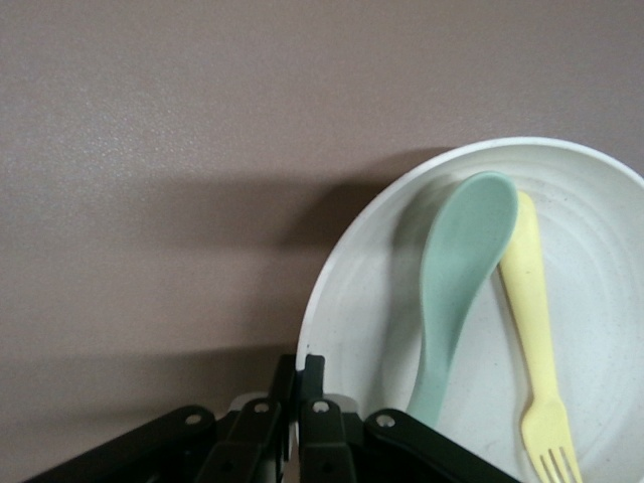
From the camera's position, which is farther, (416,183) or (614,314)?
(614,314)

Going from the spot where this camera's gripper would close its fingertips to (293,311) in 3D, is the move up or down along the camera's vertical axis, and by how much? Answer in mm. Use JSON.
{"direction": "up", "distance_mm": 34}

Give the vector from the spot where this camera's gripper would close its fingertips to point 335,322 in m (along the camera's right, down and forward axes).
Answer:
(0.015, -0.029, 0.007)

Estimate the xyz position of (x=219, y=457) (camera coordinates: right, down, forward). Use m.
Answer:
(-0.025, 0.049, 0.090)

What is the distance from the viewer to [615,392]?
0.664ft

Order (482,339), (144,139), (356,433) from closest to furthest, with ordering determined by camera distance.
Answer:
(356,433)
(144,139)
(482,339)

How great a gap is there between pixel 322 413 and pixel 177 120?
11.7cm

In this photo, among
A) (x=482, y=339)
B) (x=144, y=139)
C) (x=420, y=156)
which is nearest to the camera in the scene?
(x=144, y=139)

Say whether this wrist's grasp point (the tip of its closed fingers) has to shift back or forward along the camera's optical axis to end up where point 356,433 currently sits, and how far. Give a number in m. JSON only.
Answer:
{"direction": "back", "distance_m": 0.052}

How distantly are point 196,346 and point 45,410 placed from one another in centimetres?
6.2

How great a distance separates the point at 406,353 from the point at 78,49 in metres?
0.179

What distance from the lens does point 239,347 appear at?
166 mm

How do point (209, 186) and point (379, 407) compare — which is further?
point (379, 407)

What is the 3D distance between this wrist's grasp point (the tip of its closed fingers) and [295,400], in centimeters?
2.7

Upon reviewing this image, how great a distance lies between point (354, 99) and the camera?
0.528ft

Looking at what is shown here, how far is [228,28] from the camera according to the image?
14.7 cm

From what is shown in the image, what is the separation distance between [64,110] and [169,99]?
3.6 centimetres

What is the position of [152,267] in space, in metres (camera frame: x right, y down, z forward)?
(-0.068, 0.008, 0.154)

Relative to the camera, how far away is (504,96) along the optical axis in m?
0.175

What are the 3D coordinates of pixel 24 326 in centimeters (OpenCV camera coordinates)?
(-11.4, 3.1, 14.7)

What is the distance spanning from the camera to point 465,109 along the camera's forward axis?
6.77 inches

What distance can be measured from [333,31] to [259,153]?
0.188 ft

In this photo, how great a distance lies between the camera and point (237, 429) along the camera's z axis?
0.107m

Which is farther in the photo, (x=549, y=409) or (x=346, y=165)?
(x=549, y=409)

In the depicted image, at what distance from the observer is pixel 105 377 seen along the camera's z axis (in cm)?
15.6

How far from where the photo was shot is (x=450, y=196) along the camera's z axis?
16.6 cm

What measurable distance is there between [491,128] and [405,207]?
54 millimetres
